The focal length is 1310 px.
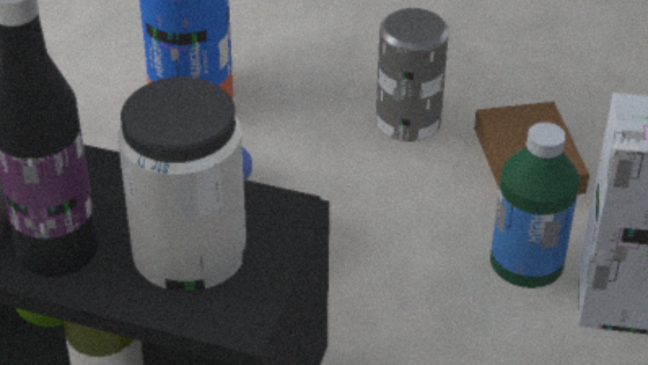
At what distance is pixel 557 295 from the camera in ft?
3.843

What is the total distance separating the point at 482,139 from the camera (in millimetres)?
1307

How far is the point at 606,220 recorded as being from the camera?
3.469 ft

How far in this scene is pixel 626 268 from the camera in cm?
109.0

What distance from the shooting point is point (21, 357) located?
3.577ft

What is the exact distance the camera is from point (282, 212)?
1.000 metres

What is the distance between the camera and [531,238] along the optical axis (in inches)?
44.73

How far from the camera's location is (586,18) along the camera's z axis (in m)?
1.475
